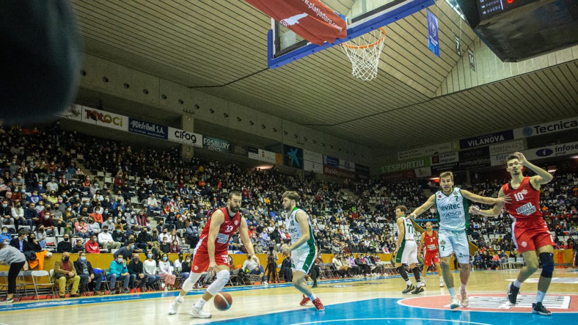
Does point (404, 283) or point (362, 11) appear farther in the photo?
point (404, 283)

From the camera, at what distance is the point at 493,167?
39.0 metres

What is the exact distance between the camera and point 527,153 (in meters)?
34.0

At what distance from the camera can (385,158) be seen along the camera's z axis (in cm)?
4069

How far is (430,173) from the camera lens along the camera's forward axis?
1495 inches

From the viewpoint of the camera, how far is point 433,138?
36.3 m

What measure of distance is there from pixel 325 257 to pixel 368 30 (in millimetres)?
13435

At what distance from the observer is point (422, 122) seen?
31.2 metres

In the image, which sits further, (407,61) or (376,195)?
(376,195)

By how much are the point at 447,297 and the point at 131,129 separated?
18.5m

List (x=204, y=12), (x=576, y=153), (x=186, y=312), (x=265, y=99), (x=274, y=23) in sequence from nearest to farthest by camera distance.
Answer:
(x=186, y=312) → (x=274, y=23) → (x=204, y=12) → (x=265, y=99) → (x=576, y=153)

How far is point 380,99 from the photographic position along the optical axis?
2603 cm

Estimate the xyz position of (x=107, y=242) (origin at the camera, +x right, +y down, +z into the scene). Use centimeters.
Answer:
(-567, 250, 1392)

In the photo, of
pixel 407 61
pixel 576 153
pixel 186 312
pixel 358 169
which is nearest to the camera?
pixel 186 312

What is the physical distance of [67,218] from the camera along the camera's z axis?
47.2 feet

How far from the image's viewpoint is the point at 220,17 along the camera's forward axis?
17.2 m

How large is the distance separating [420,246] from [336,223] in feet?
52.4

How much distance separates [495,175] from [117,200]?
33.6 metres

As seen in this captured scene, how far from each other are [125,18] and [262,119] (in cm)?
1363

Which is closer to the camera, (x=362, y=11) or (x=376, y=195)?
(x=362, y=11)

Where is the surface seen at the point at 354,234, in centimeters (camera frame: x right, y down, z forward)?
(401, 444, 2739)

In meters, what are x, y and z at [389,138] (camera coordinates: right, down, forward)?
(8.14, -1.90, 36.00)

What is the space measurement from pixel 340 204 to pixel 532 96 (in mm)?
14293
